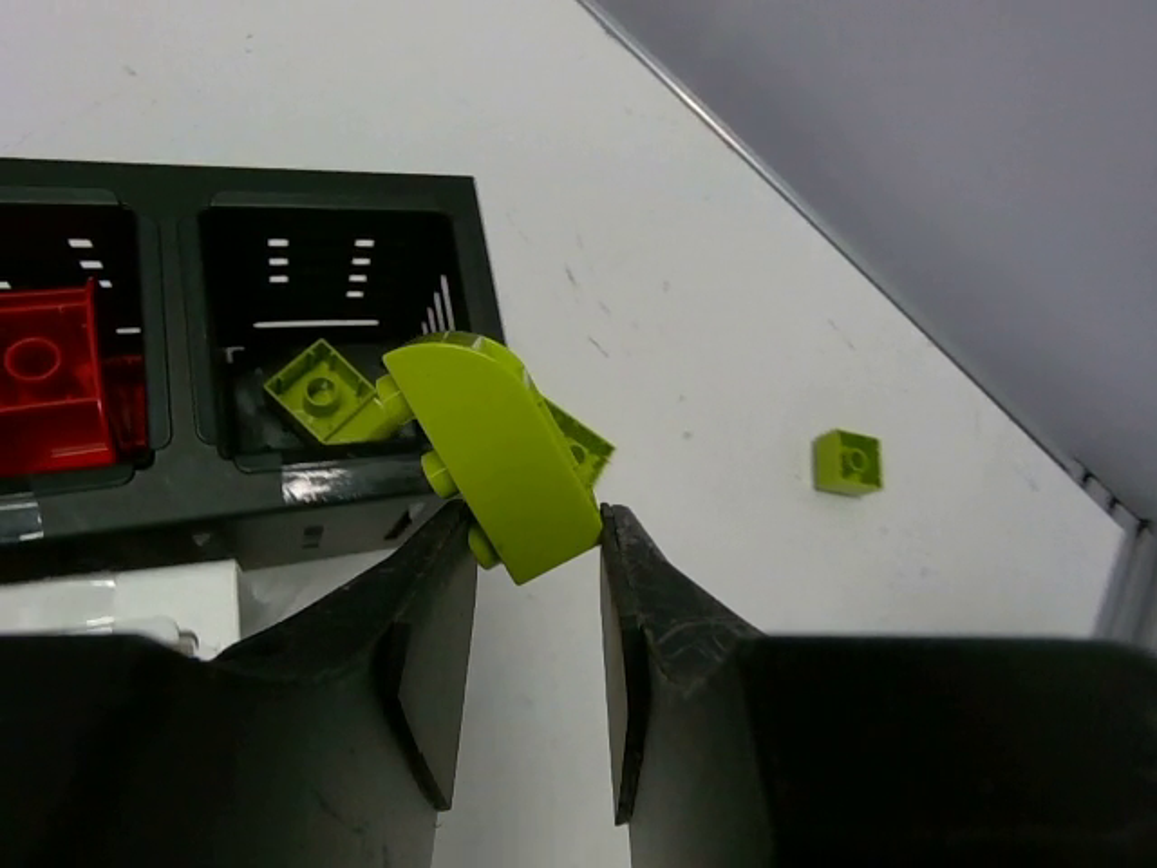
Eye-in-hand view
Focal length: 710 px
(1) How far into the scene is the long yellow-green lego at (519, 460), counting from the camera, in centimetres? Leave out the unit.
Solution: 12.3
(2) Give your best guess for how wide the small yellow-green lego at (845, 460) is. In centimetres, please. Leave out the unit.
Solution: 3.9
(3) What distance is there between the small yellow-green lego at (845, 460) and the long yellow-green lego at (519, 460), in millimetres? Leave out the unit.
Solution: 328
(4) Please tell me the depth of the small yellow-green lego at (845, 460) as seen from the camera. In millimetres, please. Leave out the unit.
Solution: 405
